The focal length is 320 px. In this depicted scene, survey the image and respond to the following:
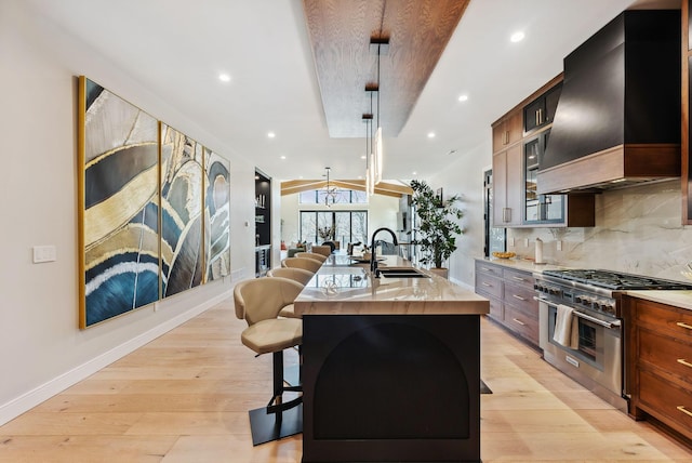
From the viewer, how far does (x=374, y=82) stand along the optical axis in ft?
10.4

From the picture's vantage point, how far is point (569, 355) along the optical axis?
268 cm

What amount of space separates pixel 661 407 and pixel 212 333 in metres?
4.02

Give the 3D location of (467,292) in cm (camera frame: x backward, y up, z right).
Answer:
(-178, -34, 67)

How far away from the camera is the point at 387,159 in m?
7.15

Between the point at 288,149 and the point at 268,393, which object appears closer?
the point at 268,393

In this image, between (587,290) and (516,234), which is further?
(516,234)

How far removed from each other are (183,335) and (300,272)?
76.6 inches

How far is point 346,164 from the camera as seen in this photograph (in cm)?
775

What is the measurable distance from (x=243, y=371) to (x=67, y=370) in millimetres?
1338

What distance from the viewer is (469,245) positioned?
6.60m

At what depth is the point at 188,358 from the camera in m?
3.16

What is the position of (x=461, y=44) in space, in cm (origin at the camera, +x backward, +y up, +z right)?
(-262, 151, 93)

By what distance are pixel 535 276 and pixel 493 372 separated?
1.00 meters

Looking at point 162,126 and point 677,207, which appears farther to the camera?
point 162,126

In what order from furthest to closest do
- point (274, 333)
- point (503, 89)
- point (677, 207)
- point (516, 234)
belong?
point (516, 234), point (503, 89), point (677, 207), point (274, 333)

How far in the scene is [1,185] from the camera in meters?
2.05

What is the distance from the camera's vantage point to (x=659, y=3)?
2227 millimetres

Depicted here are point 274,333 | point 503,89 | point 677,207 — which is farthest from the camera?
point 503,89

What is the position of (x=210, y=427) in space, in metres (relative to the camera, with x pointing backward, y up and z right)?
(-2.05, -1.25, -0.86)

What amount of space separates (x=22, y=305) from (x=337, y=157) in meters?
5.55

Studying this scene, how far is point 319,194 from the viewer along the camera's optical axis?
15.2 m

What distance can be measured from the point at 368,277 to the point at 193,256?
10.1 feet
